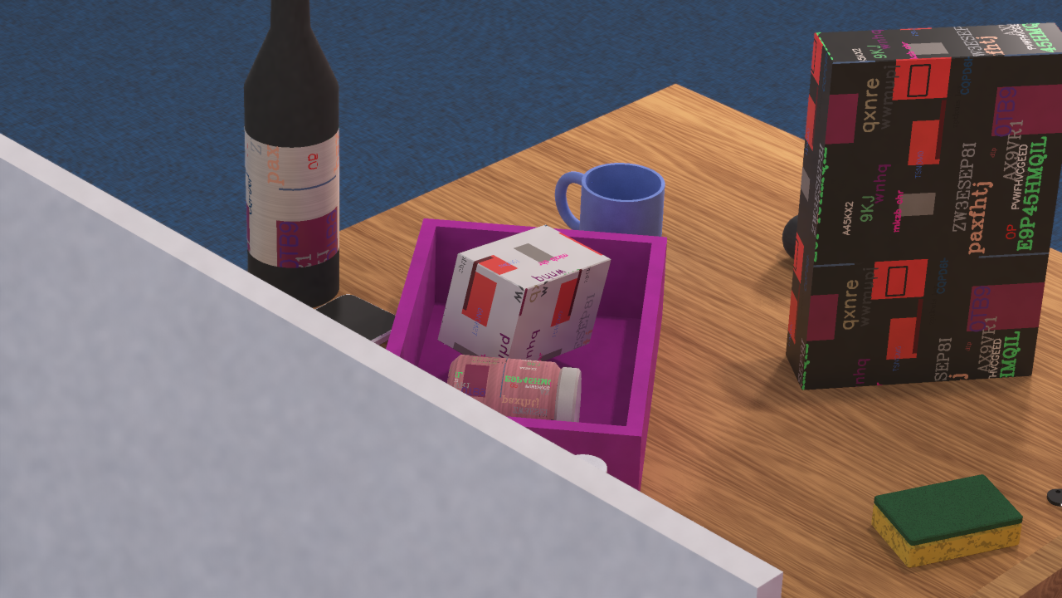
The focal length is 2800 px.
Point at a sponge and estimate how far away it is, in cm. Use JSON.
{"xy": [946, 521], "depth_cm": 202.6}
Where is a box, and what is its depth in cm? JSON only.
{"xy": [524, 296], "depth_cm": 211.1}
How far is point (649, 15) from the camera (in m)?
4.845
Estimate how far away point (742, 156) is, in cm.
257.2
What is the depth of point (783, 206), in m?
2.491
